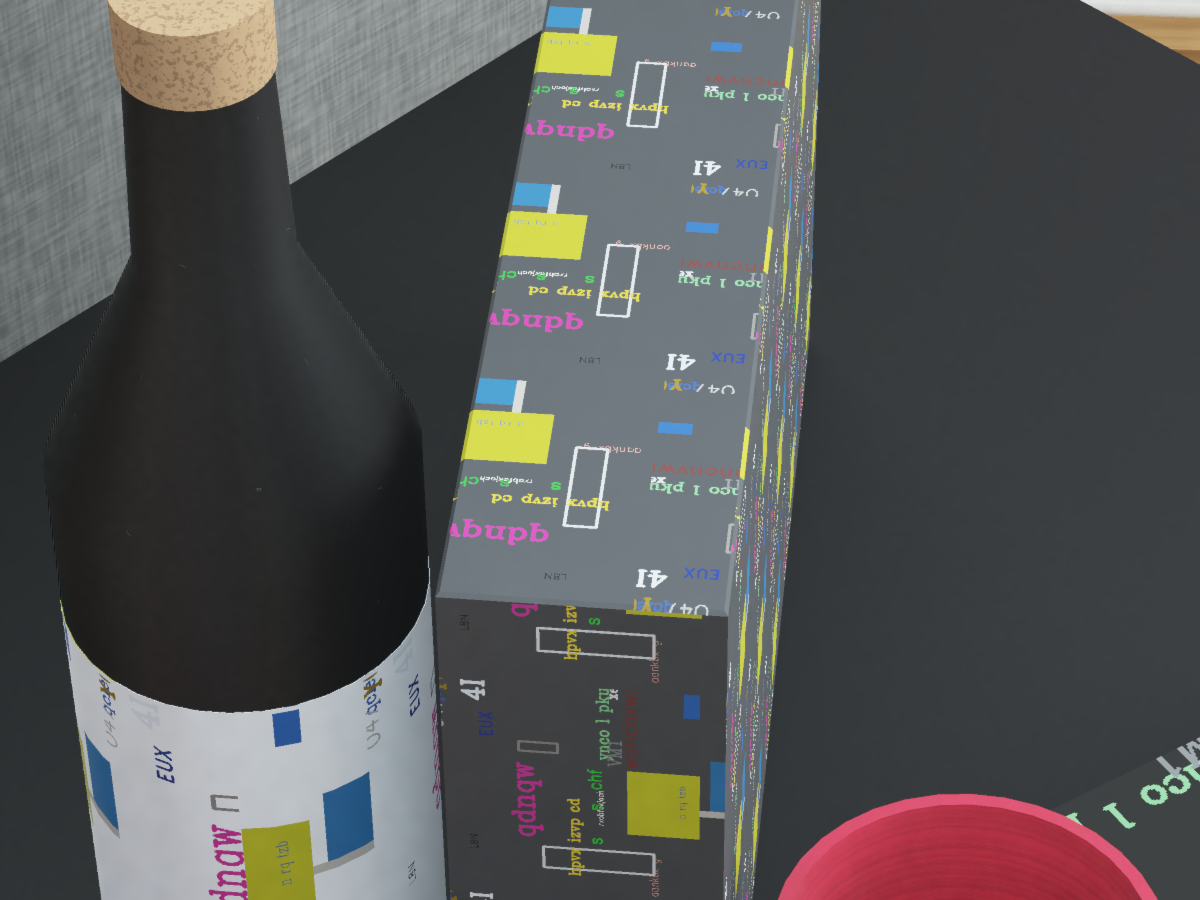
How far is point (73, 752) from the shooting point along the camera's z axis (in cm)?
102.1

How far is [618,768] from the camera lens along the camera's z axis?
2.642ft

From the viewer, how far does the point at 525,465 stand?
0.80 m

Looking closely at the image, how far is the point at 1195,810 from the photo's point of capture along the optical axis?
0.96 m

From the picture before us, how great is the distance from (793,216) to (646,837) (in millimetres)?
199

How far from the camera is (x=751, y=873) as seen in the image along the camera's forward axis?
96.5cm

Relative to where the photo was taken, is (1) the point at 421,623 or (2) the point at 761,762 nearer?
(1) the point at 421,623

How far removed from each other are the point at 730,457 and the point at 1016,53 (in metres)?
0.45

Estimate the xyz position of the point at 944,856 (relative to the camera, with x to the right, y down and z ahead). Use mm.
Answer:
(74, 87, 883)

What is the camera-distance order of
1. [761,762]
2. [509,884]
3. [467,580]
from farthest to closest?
[761,762]
[509,884]
[467,580]

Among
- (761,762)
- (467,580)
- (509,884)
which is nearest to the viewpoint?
(467,580)

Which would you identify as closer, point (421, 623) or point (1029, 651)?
point (421, 623)

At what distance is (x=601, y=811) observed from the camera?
0.81 meters

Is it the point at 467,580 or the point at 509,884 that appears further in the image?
the point at 509,884

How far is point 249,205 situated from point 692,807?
14.9cm

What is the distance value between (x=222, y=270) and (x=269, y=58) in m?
0.04

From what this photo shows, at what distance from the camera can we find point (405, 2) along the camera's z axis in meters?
1.18

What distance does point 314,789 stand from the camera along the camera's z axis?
2.767 ft

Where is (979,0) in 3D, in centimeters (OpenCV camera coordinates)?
(11.4, -13.6, 124.5)

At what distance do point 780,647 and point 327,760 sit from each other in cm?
23.0

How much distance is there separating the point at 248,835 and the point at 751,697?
0.12m

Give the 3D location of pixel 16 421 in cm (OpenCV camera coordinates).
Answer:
(-15.7, -0.8, 111.1)

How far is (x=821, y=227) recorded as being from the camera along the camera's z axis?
1.17 metres
